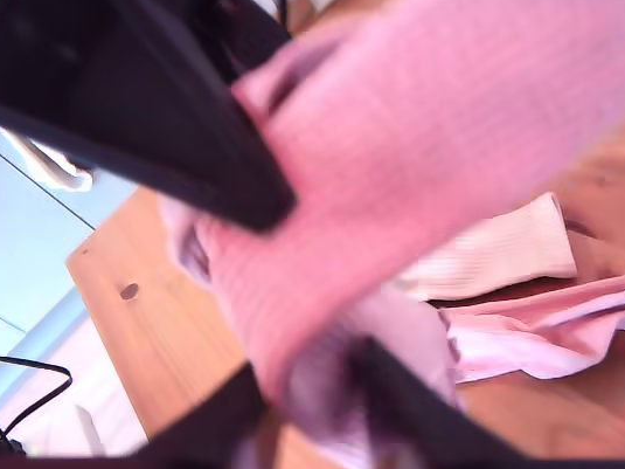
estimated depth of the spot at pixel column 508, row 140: 8.4 cm
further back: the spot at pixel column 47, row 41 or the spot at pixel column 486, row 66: the spot at pixel column 47, row 41
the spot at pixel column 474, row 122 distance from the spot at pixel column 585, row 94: 1.7 cm
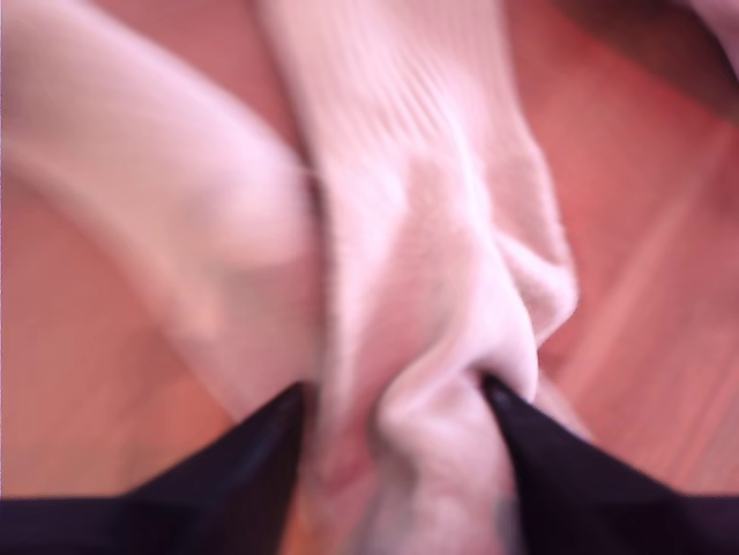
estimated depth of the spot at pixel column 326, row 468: 13.2 cm
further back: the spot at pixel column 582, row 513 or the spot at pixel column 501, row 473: the spot at pixel column 501, row 473
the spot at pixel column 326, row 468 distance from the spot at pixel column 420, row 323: 4.4 cm
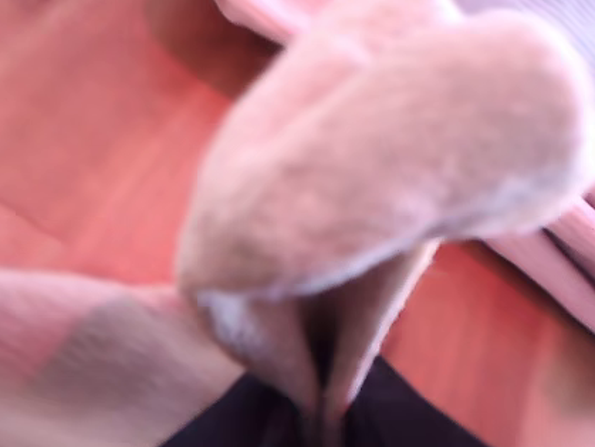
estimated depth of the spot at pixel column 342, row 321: 9.8 cm
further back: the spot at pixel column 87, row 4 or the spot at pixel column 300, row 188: the spot at pixel column 87, row 4
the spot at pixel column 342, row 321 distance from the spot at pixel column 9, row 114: 11.7 cm
